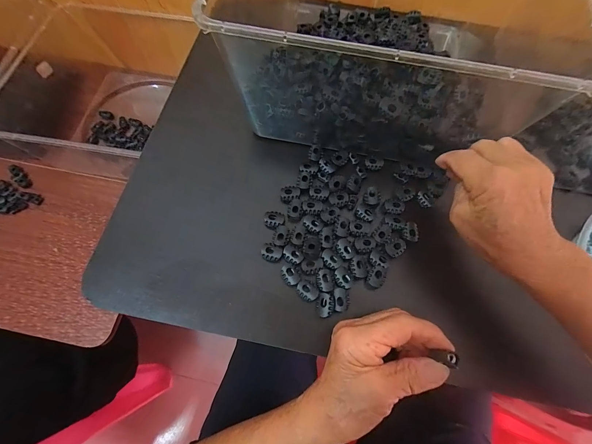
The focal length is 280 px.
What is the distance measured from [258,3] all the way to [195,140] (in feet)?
0.780

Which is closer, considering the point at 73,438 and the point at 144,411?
the point at 73,438

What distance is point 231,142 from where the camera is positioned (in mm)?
387

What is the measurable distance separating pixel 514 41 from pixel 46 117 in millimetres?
826

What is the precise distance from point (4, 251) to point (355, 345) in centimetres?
64.9

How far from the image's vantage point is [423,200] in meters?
0.304

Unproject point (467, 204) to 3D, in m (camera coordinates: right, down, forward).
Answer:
(0.139, -0.014, 0.226)

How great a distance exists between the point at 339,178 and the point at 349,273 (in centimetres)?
10.6

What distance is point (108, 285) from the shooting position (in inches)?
10.76

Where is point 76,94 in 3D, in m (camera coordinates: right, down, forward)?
(-0.470, -0.273, 0.599)

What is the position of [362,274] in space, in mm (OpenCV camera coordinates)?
(65, 51, 272)

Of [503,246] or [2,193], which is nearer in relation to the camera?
[503,246]

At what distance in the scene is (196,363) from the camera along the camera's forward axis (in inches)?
37.75

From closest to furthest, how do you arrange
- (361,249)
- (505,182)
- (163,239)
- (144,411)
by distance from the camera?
(505,182), (361,249), (163,239), (144,411)

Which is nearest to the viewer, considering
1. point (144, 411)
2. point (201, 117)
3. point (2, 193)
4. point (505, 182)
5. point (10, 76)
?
point (505, 182)

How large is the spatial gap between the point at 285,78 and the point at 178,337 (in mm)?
872

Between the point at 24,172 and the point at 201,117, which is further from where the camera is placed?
the point at 24,172

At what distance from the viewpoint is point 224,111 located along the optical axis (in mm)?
390

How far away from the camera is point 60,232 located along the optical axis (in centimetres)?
52.0

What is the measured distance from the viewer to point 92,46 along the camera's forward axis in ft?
1.994

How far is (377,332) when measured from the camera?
200 mm

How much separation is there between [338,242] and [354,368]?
0.120 meters

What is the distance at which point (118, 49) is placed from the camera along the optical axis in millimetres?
648
